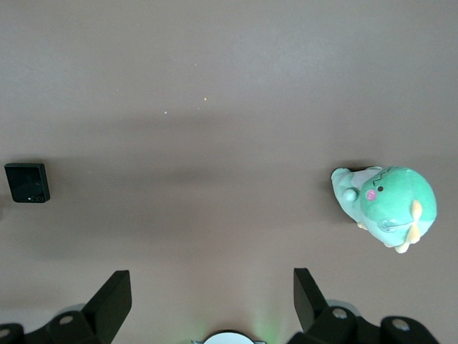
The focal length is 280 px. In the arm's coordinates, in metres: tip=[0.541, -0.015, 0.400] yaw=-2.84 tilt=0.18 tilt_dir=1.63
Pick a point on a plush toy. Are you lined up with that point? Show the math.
Plush toy: at (390, 201)
Going straight down, the gripper lands at: (232, 145)
Error right in the image ≈ 0.236 m
Error up in the image ≈ -0.052 m
Image right, in the arm's axes = (cos(yaw), sin(yaw)) = (cos(-2.84), sin(-2.84)) = (-0.955, -0.297)
Image up, in the arm's axes = (-sin(yaw), cos(yaw)) = (0.297, -0.955)
Move = error right · image right + error up · image up = 0.236 · (-0.955, -0.297) + (-0.052) · (0.297, -0.955) = (-0.241, -0.020) m
New position = tip + move = (0.541, -0.015) + (-0.241, -0.020) = (0.300, -0.035) m
Length of the move = √((-0.241)² + (-0.020)²) = 0.242 m
Lined up (within 0.02 m)? 0.242 ≥ 0.02, so no
